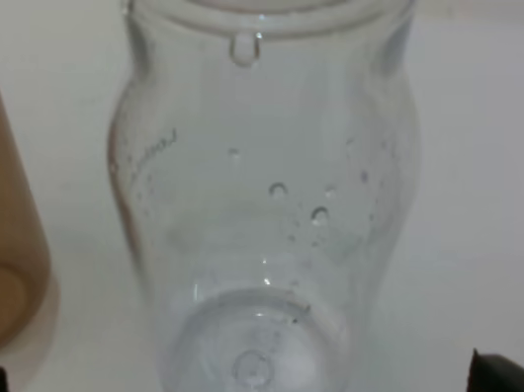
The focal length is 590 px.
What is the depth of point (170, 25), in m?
0.356
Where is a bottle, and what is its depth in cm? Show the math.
Position in the image: (264, 248)
Endpoints: (127, 236), (397, 236)
Size in pixels = 397 - 127 = 270 px
Physical size ≈ 11.1 cm
Distance = focal length * physical size / size in pixels = 590 * 11.1 / 270 = 24.3 cm
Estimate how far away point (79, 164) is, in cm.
27.8
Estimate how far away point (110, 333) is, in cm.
21.7
